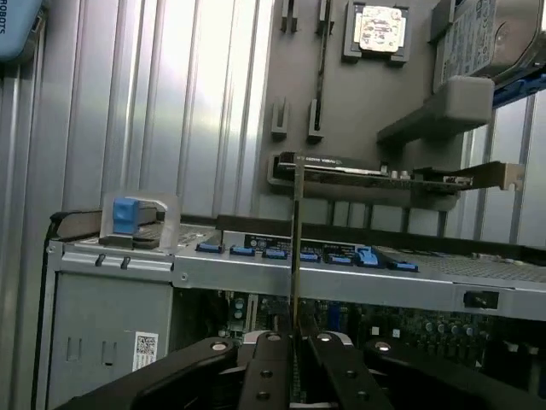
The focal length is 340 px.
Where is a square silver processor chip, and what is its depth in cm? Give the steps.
Position in the image: (381, 23)
Opposite edges: (360, 27), (404, 30)
Size in the image = √((404 - 360)² + (30 - 27)²) = 44 px
Actual size ≈ 4.4 cm
Depth = focal length · actual size / size in the image = 340 · 4.4 / 44 = 34.0 cm
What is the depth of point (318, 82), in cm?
34.3
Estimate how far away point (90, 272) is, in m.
0.187
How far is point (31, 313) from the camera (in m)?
0.343
